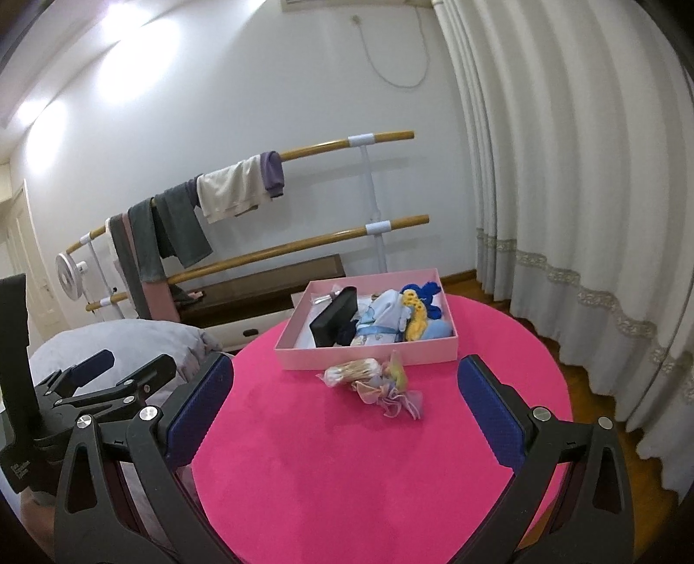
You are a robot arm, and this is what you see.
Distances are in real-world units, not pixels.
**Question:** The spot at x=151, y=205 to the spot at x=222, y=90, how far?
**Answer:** ~791 mm.

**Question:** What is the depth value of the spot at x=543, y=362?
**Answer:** ~308 mm.

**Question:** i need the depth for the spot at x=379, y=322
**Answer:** ~405 mm.

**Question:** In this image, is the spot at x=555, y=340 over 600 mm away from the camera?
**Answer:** Yes.

